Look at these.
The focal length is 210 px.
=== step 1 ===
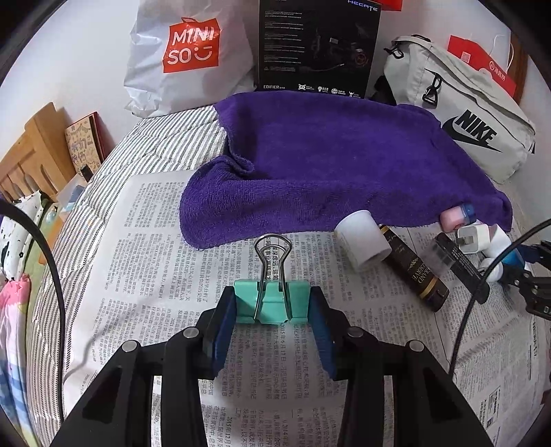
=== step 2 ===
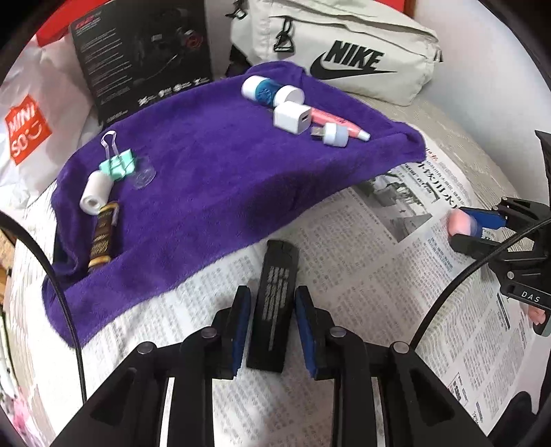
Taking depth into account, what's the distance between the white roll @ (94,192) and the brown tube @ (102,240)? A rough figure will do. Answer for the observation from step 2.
roughly 5 centimetres
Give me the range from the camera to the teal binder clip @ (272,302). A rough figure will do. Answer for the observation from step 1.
roughly 11 centimetres
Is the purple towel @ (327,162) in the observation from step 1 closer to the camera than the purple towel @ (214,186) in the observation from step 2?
no
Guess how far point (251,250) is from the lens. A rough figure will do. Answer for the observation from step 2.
roughly 14 centimetres
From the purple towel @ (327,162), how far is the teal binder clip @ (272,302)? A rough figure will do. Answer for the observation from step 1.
roughly 15 centimetres
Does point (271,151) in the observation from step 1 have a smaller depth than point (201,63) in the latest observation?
yes
